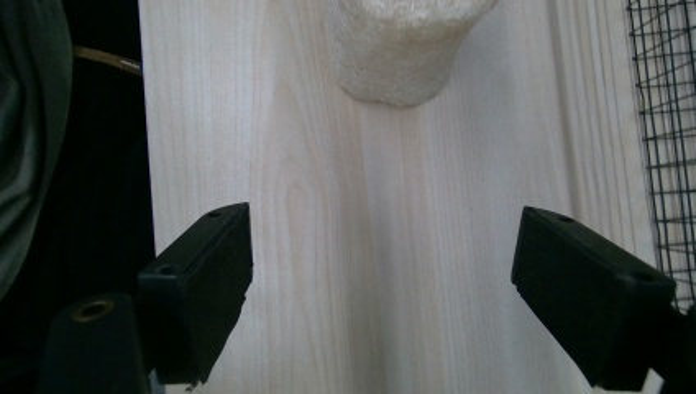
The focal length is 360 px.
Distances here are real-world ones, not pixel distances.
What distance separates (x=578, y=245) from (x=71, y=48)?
34.4cm

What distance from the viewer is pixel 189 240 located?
0.076 m

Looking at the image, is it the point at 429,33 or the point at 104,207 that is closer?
the point at 429,33

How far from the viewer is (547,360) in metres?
0.171

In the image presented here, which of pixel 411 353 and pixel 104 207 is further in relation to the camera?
pixel 104 207

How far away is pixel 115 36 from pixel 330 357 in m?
0.296

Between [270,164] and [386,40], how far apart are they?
88 mm

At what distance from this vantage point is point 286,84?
0.179 meters

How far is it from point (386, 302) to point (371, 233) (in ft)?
0.112

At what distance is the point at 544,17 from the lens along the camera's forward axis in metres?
0.180

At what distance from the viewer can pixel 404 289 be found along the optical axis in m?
0.173

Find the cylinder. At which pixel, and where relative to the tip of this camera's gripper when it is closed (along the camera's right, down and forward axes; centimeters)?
(402, 50), offset (1.0, -5.6, 0.7)

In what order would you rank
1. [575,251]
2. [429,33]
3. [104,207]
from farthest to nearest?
[104,207], [429,33], [575,251]

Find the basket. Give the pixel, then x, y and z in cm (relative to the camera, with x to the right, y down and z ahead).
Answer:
(668, 123), at (16.0, -3.6, 17.6)

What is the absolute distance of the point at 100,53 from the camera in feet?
0.927

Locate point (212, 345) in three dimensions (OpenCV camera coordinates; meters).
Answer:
(-0.028, 0.031, 0.074)

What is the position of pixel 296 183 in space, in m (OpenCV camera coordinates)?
(-0.025, -0.007, 0.176)

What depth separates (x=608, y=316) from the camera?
0.066m

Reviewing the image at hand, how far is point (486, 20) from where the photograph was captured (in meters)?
0.180
